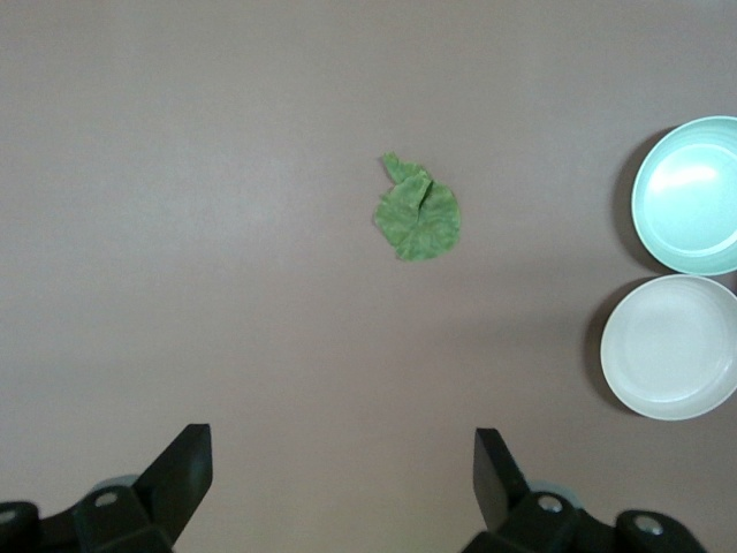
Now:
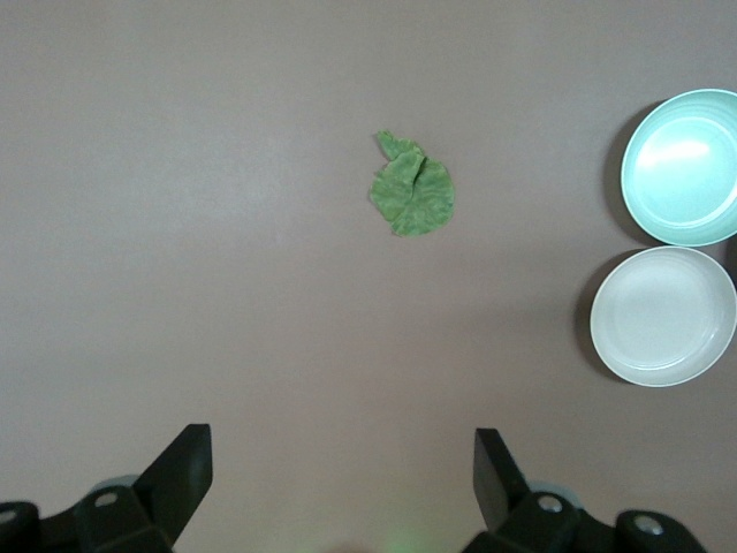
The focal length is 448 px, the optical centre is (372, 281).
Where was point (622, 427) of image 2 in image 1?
[633, 461]
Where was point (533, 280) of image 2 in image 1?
[541, 307]
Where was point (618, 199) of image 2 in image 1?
[629, 226]
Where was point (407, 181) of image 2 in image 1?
[412, 205]
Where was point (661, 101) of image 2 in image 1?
[672, 128]
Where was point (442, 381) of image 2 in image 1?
[447, 411]
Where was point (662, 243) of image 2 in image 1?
[674, 271]
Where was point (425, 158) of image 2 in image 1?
[431, 182]
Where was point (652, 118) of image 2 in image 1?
[663, 144]
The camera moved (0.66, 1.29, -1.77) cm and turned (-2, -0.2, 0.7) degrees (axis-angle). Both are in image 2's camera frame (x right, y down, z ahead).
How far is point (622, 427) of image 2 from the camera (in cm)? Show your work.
In image 1: (633, 461)
Lens distortion: small
With the camera's turn undone = (633, 461) rotated by (2, 0.2, -0.7) degrees = (634, 440)
Disparity in y = 440 - 427 = 13 px
Pixels from centre = 440 - 281 = 159 px
Depth = (focal length * move down - pixels from centre * move ahead) / disparity = (448 * 1.29 - 159 * (-1.77)) / 13 = (577.92 - (-281.43)) / 13 = 859.35 / 13 = 66.1 cm
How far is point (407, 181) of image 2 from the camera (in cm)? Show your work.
In image 1: (412, 205)
Lens distortion: small
With the camera's turn undone = (412, 205) rotated by (2, 0.2, -0.7) degrees = (413, 188)
Disparity in y = 188 - 181 = 7 px, too small to triangulate
Estimated depth ≈ 59.5 cm
